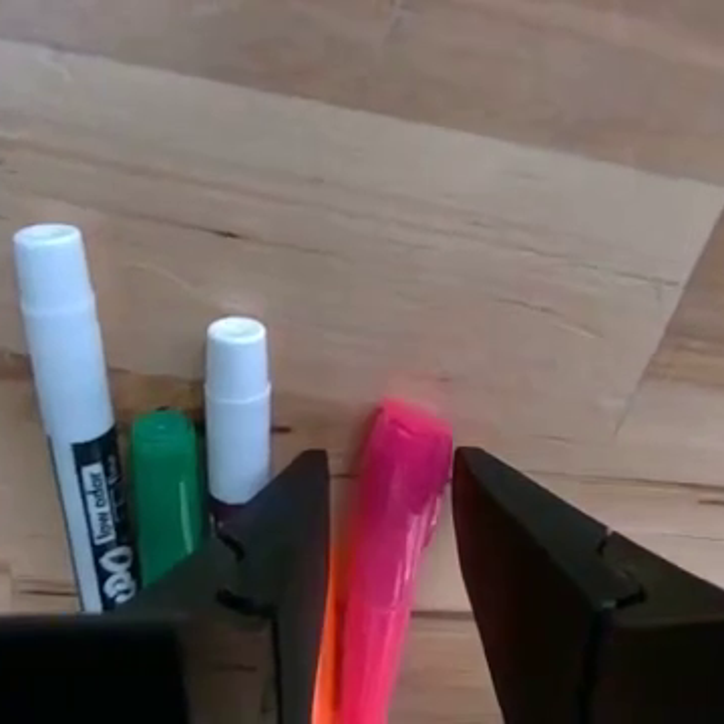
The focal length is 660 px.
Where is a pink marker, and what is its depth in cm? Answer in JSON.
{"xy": [411, 439], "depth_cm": 10.5}
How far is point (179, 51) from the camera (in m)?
0.081
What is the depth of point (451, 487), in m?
0.114
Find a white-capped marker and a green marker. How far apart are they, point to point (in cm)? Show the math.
White-capped marker: at (57, 298), depth ≈ 9.0 cm
Green marker: at (165, 441), depth ≈ 10.1 cm
Difference in the image plane ≈ 2.4 cm
Depth difference = 10.1 − 9.0 = 1.1 cm
Straight-line distance = √(difference in the image plane² + depth difference²) = √(2.4² + 1.1²) = 2.6 cm
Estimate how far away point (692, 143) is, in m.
0.090
